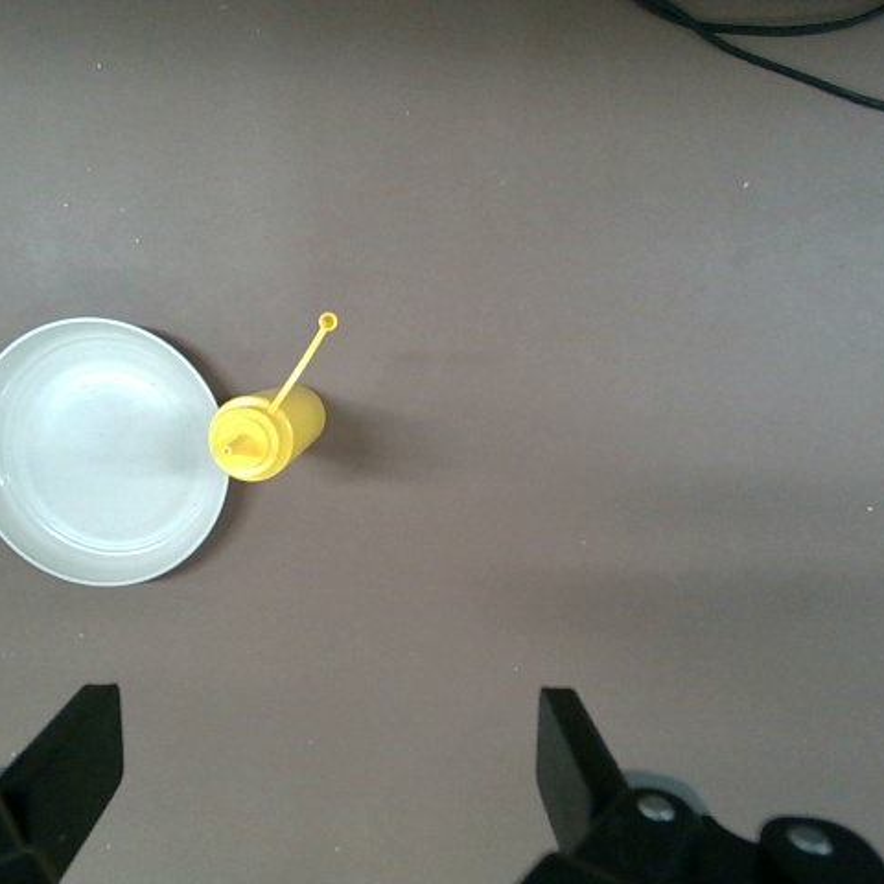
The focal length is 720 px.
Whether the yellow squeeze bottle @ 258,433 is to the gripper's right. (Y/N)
N

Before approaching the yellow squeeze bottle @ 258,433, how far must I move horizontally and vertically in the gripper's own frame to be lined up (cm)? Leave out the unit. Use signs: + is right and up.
[-5, 4]

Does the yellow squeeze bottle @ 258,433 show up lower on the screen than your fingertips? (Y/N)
N

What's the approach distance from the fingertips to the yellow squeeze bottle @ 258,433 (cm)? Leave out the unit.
22

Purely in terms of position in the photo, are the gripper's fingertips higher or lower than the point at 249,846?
higher

